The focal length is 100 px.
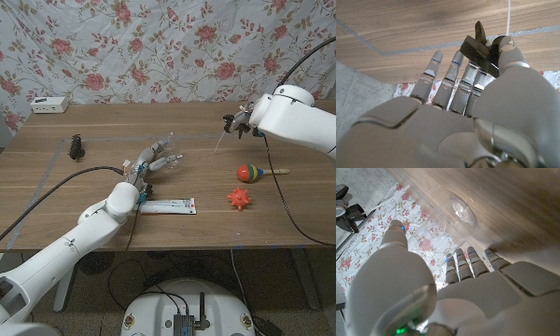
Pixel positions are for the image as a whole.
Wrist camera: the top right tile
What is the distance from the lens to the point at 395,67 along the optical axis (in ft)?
1.669

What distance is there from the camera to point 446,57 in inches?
16.47

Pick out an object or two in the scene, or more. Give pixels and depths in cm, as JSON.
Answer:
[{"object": "pump", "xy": [480, 47], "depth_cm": 11.7}]

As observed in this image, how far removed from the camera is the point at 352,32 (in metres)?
0.345

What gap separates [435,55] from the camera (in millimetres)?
153

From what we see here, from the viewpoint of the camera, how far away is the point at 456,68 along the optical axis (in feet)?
0.455

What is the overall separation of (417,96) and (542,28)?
1.207 ft

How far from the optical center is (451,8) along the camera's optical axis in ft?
0.810

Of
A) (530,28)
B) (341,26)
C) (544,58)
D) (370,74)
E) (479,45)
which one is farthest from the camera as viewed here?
(370,74)

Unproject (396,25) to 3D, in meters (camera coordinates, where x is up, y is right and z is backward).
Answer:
(0.145, -0.133, -0.305)

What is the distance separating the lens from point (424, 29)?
0.309 meters

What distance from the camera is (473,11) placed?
24.6cm

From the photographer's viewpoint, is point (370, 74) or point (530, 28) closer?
point (530, 28)

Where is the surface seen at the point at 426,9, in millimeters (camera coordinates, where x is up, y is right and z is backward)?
(160, -47, -257)

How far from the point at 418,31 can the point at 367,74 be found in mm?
446

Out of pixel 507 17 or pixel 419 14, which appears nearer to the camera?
pixel 507 17

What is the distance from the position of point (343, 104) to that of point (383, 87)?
201mm

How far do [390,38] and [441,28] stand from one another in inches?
6.54
